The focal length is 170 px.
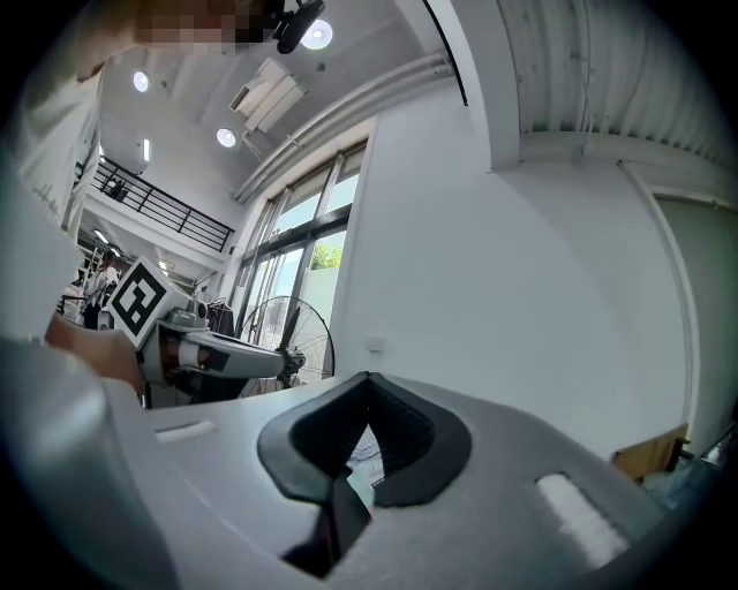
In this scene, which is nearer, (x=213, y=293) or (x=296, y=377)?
(x=296, y=377)

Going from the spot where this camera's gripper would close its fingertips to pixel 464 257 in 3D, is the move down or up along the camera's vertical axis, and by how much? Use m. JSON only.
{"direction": "up", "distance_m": 0.224}

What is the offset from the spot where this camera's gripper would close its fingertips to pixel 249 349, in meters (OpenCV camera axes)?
(-0.105, 0.003, 0.034)

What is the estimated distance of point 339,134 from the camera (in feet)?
7.748

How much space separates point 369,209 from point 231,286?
356.3 centimetres

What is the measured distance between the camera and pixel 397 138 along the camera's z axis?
145.3cm

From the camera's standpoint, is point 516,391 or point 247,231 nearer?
point 516,391

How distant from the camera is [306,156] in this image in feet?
9.010

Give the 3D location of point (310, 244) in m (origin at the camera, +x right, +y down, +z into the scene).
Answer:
(-0.724, -0.573, 2.087)

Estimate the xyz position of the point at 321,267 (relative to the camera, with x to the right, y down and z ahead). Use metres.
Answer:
(-0.524, -0.250, 1.881)

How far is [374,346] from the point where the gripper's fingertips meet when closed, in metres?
0.893

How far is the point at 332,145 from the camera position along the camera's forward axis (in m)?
2.563

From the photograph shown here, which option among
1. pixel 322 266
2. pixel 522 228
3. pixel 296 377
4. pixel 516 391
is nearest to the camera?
pixel 516 391

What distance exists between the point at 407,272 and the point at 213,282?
184.78 inches

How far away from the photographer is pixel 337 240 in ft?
6.151

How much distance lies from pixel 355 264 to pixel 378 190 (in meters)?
0.677

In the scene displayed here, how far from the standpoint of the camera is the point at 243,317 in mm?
2688

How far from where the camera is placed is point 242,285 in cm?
308.9

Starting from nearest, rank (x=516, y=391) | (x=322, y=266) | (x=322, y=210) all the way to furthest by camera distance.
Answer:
(x=516, y=391) < (x=322, y=266) < (x=322, y=210)

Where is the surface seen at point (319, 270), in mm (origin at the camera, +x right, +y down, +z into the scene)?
(-538, -225, 1883)

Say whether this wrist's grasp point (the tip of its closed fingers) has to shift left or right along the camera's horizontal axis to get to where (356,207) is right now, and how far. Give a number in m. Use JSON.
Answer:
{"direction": "left", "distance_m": 0.092}

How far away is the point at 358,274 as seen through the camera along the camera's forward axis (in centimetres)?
117.4

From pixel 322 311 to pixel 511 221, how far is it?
1.616 m

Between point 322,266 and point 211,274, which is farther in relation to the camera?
point 211,274

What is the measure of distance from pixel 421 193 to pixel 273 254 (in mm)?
2495

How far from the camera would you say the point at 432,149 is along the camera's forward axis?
1.153 metres

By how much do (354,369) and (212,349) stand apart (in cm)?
95.6
